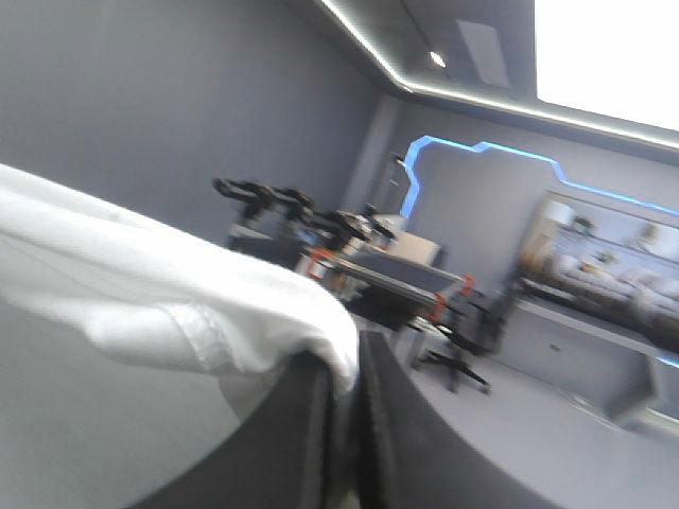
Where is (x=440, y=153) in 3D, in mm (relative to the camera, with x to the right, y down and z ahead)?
(811, -607, 4145)

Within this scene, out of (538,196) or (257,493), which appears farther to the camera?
(538,196)

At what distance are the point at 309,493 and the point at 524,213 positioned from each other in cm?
404.8

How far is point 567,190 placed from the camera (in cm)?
374.3

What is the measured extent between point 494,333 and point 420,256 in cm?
97.3

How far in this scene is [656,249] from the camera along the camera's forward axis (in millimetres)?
3533

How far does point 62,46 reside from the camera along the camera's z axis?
7.380 feet

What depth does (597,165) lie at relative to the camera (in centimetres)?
363.8

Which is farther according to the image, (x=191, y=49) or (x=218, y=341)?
(x=191, y=49)

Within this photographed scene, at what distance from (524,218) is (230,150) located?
2166 mm

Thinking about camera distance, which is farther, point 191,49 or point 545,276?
point 545,276

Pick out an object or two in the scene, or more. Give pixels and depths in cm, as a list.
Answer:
- T-shirt (160, 298): 12.0 cm

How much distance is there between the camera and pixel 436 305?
273.2cm

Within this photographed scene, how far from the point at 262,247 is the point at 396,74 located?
2.192 m

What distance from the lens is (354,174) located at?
4.588 m

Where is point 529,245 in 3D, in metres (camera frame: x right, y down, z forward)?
(1.424, 0.116, 3.908)

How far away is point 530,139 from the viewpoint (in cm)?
383.5

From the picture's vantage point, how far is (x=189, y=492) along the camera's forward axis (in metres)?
0.061
